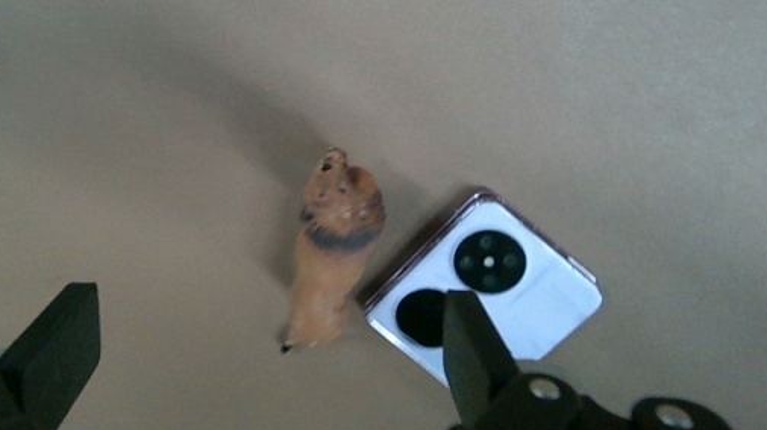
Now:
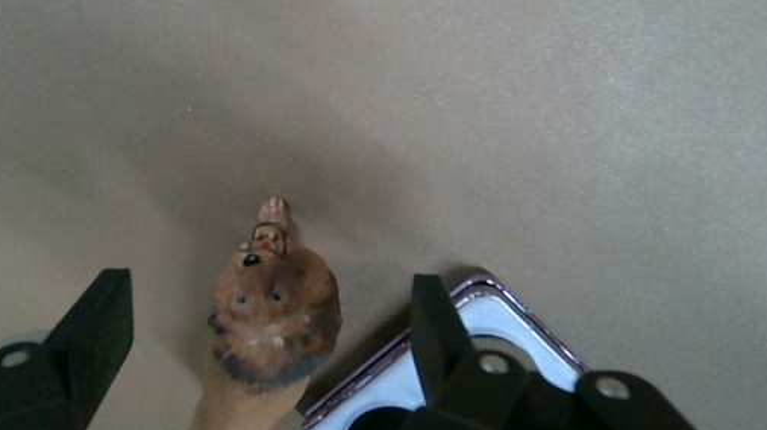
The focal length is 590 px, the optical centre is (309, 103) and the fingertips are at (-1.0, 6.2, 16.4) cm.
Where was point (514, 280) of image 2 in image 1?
[509, 193]
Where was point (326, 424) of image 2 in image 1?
[381, 305]
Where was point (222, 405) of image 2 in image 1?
[310, 276]
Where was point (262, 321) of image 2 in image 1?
[335, 205]
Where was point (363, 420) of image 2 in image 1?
[408, 299]
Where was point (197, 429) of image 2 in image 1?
[293, 304]
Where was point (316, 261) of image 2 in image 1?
[365, 175]
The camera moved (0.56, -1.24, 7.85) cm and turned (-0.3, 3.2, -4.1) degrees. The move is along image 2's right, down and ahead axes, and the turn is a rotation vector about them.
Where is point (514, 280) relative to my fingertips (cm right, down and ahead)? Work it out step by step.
In image 1: (509, 193)
Lens distortion: small
With the camera's turn undone = (509, 193) rotated by (0.3, -3.2, 4.1) degrees = (466, 201)
Shift in y = 201 - 280 = -79 px
Pixels from centre = 201 - 103 = 98 px
Depth = (focal length * move down - pixels from centre * move ahead) / shift = (590 * (-1.24) - 98 * 7.85) / (-79) = (-731.6 - 769.3) / (-79) = -1500.9 / (-79) = 19.0 cm
Right of the camera = (x - centre x) * depth / focal length = (514 - 309) * 19.0 / 590 = 6.6 cm
Down from the camera = (y - centre y) * depth / focal length = (280 - 103) * 19.0 / 590 = 5.7 cm
From the fingertips = (right, down, depth) - fingertips = (6.6, 5.7, 19.0) - (-1.0, 6.2, 16.4) = (7.6, -0.5, 2.6) cm
Is that point where the fingertips would close? no
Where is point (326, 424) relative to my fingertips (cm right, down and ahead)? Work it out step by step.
In image 1: (381, 305)
Lens distortion: small
With the camera's turn undone = (381, 305) rotated by (0.3, -3.2, 4.1) degrees = (333, 304)
Shift in y = 304 - 424 = -120 px
Pixels from centre = 304 - 103 = 201 px
Depth = (focal length * move down - pixels from centre * move ahead) / shift = (590 * (-1.24) - 201 * 7.85) / (-120) = (-731.6 - 1577.85) / (-120) = -2309.45 / (-120) = 19.2 cm
Right of the camera ≈ 0.6 cm
Down from the camera ≈ 10.6 cm
From the fingertips = (right, down, depth) - fingertips = (0.6, 10.6, 19.2) - (-1.0, 6.2, 16.4) = (1.6, 4.4, 2.8) cm
Is that point where the fingertips would close? no
